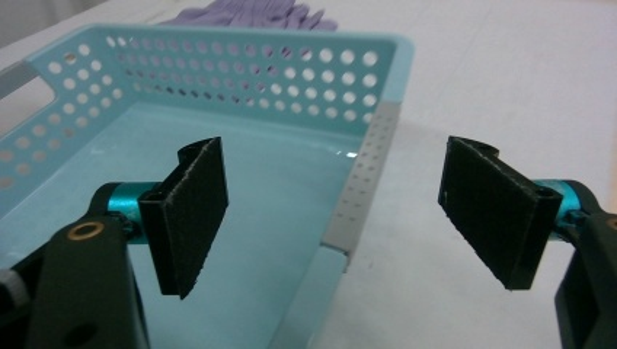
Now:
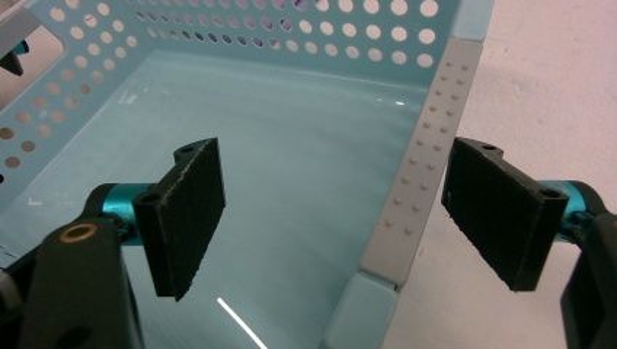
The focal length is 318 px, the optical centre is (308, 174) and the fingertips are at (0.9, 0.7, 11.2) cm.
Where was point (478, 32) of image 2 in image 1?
[397, 97]
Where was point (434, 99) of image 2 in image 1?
[369, 138]
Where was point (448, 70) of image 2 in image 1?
[379, 120]
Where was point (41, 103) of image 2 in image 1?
[25, 143]
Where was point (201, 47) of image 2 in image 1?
[182, 101]
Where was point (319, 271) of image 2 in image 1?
[286, 282]
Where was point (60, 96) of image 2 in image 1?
[44, 138]
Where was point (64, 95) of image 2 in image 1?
[49, 137]
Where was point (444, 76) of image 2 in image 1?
[376, 124]
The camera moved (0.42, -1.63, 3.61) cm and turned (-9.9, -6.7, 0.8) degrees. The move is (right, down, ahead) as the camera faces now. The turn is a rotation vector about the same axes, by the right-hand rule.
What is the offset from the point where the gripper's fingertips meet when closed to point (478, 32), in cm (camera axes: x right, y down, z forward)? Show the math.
Match in image 1: (397, 97)
Lens distortion: small
Corrected for the turn = (397, 97) rotated by (9.9, 6.7, -0.8) degrees = (444, 29)
Disparity in x = 444 - 478 = -34 px
Pixels from centre = 444 - 308 = 136 px
Depth = (focal length * move right - pixels from centre * move ahead) / disparity = (318 * 0.42 - 136 * 3.61) / (-34) = (133.56 - 490.96) / (-34) = -357.4 / (-34) = 10.5 cm
Right of the camera = (x - centre x) * depth / focal length = (478 - 308) * 10.5 / 318 = 5.6 cm
Down from the camera = (y - centre y) * depth / focal length = (32 - 174) * 10.5 / 318 = -4.7 cm
From the fingertips = (right, down, depth) - fingertips = (5.6, -4.7, 10.5) - (0.9, 0.7, 11.2) = (4.7, -5.4, -0.7) cm
Between the fingers? no
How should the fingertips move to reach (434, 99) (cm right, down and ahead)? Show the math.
Match in image 1: (369, 138)
Lens distortion: small
Corrected for the turn = (369, 138) rotated by (9.9, 6.7, -0.8) degrees = (411, 77)
Disparity in x = 411 - 434 = -23 px
Pixels from centre = 411 - 308 = 103 px
Depth = (focal length * move right - pixels from centre * move ahead) / disparity = (318 * 0.42 - 103 * 3.61) / (-23) = (133.56 - 371.83) / (-23) = -238.27 / (-23) = 10.4 cm
Right of the camera = (x - centre x) * depth / focal length = (434 - 308) * 10.4 / 318 = 4.1 cm
Down from the camera = (y - centre y) * depth / focal length = (99 - 174) * 10.4 / 318 = -2.5 cm
From the fingertips = (right, down, depth) - fingertips = (4.1, -2.5, 10.4) - (0.9, 0.7, 11.2) = (3.2, -3.2, -0.8) cm
Between the fingers? no
